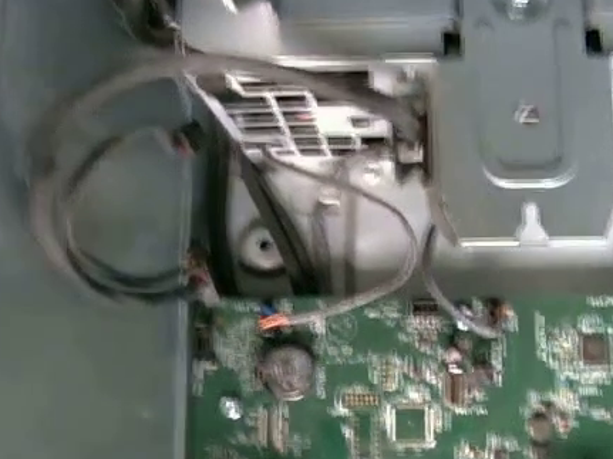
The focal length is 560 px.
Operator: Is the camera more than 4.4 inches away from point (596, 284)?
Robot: yes
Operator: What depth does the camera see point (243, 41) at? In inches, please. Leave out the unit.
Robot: 6.6
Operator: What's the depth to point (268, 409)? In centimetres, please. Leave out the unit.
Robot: 22.4
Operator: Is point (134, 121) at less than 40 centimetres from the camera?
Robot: yes
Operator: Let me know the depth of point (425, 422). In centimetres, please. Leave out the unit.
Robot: 21.5
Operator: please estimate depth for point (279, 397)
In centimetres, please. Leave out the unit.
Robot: 21.9
